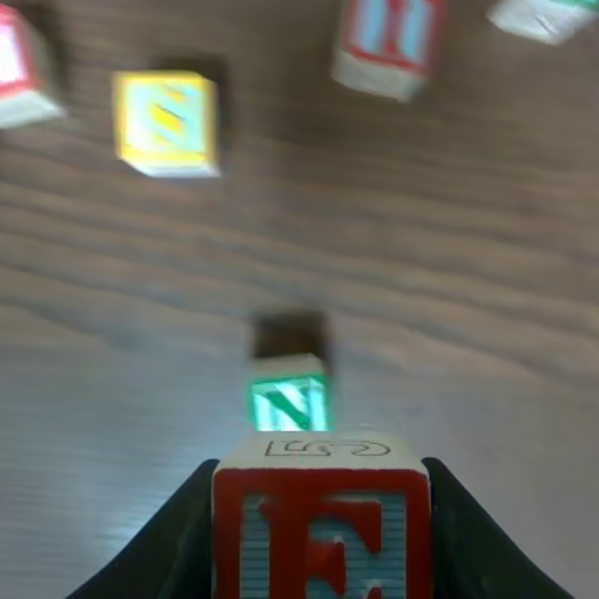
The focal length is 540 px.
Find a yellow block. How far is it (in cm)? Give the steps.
Position in the image: (165, 99)
Opposite edges: (117, 123), (215, 123)
Span in the image = 215 - 117 = 98 px
Actual span ~ 3.3 cm
Depth = focal length * actual span / span in the image = 540 * 3.3 / 98 = 18.2 cm
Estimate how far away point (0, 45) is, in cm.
17.9
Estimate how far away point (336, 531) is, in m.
0.082
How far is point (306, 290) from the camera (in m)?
0.224
